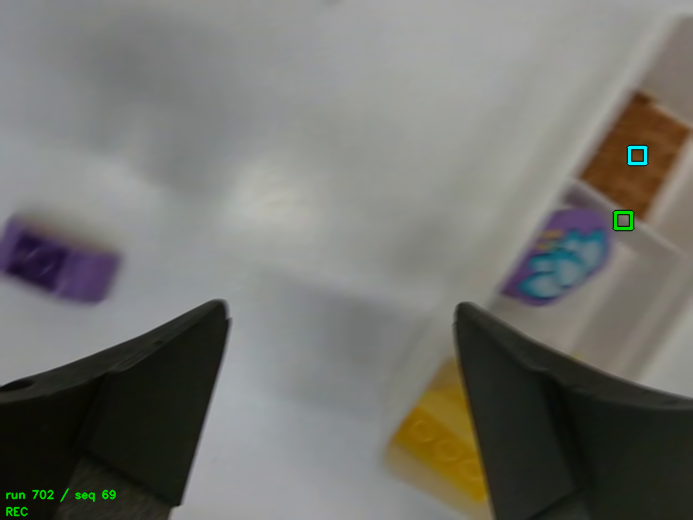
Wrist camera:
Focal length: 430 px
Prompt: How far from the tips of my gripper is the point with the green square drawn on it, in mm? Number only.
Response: 183

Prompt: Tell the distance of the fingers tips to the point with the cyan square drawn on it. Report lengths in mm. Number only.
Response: 212

